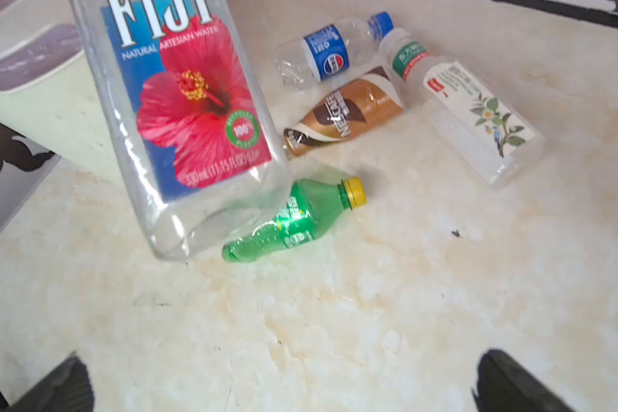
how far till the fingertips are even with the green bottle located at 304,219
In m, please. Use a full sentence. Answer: The remaining forward travel before the fingers are even with the green bottle located at 304,219 is 0.265 m.
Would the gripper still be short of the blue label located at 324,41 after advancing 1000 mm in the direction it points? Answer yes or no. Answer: no
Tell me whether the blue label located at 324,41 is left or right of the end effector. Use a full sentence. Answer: Aligning the TCP with the blue label located at 324,41 requires a shift to the right.
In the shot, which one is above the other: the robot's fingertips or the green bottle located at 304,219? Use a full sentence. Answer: The green bottle located at 304,219 appears above the robot's fingertips in the shot.
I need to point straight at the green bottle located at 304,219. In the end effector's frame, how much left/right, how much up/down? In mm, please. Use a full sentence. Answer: The in-plane displacement from the gripper axis to the green bottle located at 304,219 amounts to 27 mm to the right and 154 mm down.
